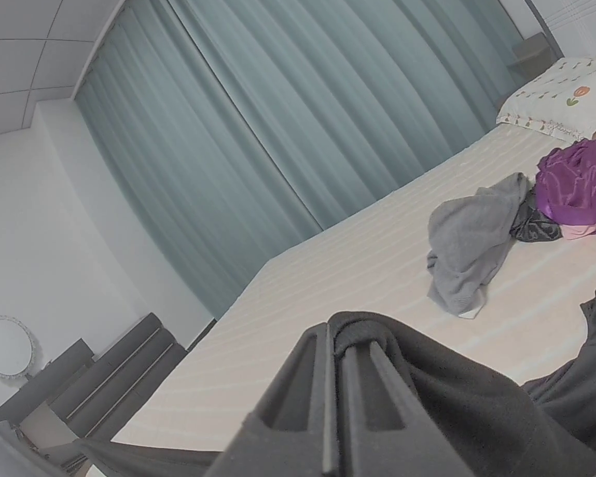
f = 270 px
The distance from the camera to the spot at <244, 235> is 2.11 m.
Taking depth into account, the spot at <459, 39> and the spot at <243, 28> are 1.34 m apart.
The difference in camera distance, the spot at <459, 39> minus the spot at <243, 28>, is -0.34 m.
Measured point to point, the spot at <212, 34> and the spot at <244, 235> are 1.48 m apart.
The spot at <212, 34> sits 1.47 m from the camera.
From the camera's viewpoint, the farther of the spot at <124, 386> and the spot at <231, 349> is the spot at <124, 386>.
